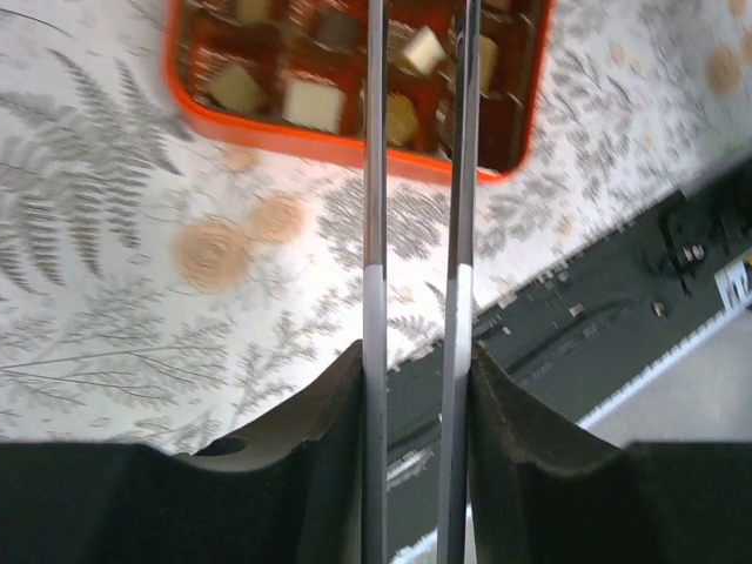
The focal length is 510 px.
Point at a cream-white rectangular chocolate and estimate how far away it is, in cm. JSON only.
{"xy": [314, 100], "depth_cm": 26.8}
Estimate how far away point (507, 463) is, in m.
0.07
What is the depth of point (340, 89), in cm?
27.3
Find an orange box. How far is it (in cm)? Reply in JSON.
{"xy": [275, 47], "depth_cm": 25.8}
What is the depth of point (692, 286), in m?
0.41
